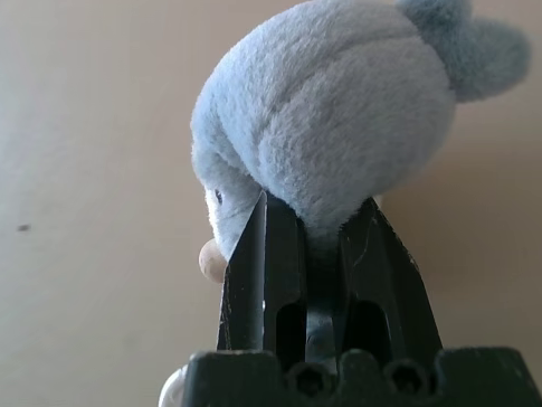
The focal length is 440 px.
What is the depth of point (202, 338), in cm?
14.5
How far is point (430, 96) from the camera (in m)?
0.099
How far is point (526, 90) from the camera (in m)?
0.143
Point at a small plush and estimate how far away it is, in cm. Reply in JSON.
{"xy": [327, 106], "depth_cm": 9.3}
